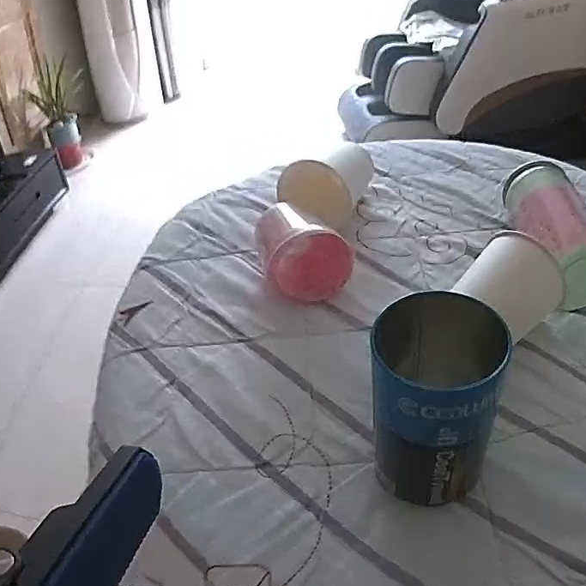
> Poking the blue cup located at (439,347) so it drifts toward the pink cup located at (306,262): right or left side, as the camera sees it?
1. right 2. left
1.
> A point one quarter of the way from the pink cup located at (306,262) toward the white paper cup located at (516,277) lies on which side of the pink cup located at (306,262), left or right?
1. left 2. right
2.
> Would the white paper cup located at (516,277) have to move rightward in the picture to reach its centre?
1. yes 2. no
2.
